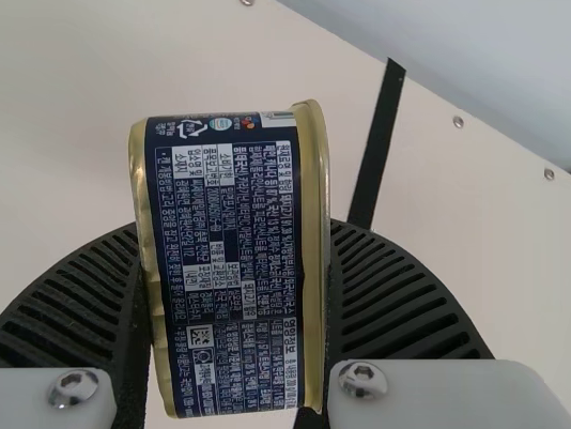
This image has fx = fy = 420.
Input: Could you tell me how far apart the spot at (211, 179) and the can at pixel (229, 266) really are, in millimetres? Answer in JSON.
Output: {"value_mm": 21}
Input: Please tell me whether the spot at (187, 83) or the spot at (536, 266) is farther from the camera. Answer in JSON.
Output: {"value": "spot at (536, 266)"}
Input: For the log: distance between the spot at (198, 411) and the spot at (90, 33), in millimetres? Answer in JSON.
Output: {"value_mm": 328}
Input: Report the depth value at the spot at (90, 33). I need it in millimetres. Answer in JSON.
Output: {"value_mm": 334}
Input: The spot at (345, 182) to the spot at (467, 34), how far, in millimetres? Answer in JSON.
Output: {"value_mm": 219}
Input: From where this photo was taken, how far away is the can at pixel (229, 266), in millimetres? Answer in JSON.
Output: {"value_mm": 99}
